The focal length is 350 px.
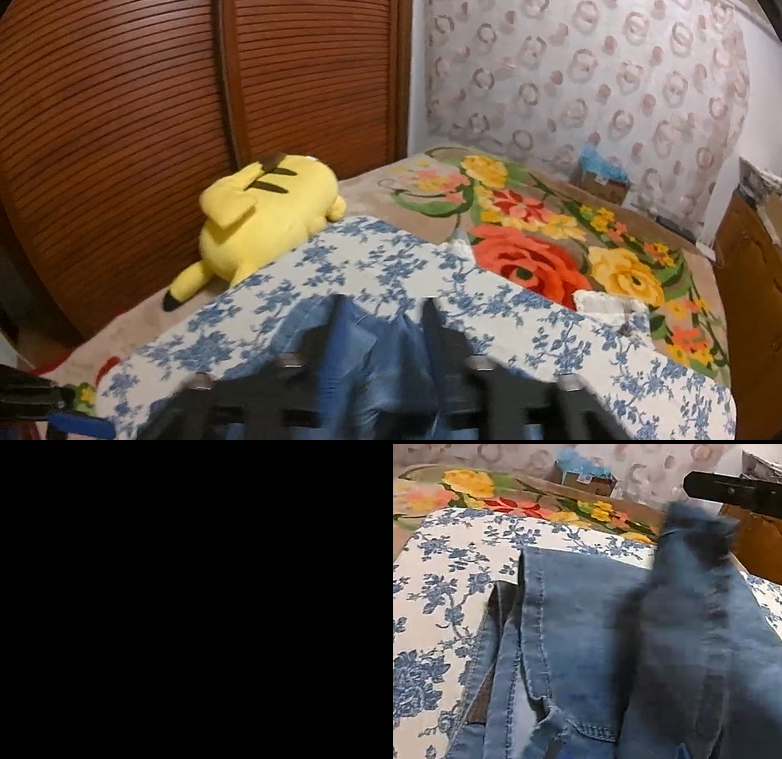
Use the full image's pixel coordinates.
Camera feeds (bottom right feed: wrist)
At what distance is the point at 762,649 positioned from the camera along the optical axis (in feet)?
0.870

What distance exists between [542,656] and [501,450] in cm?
203.5

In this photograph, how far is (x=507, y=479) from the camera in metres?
1.370

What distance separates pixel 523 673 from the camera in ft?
0.745

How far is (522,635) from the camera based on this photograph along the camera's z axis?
0.251 metres

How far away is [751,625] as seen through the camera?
278 mm

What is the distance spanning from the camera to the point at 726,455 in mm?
2144

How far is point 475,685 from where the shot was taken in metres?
0.233

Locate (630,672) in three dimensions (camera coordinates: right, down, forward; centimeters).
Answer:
(3.0, 5.0, 24.2)

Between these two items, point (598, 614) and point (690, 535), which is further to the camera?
point (598, 614)

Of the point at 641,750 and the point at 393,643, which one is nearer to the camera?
the point at 641,750

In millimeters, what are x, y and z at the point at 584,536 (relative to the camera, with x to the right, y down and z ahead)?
(-6, -90, 483)

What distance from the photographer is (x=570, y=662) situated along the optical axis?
0.782 feet

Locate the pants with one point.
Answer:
(676, 676)

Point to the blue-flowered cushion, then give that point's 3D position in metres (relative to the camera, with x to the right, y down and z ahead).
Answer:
[403, 647], at (-0.145, 0.030, 0.246)

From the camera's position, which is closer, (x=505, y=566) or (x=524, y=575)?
(x=524, y=575)

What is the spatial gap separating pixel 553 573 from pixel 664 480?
213.5 centimetres

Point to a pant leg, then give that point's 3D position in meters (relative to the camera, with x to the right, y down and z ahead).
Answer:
[697,533], at (0.080, -0.052, 0.249)

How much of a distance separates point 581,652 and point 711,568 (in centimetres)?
11.1

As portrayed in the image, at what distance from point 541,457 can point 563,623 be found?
2001 mm
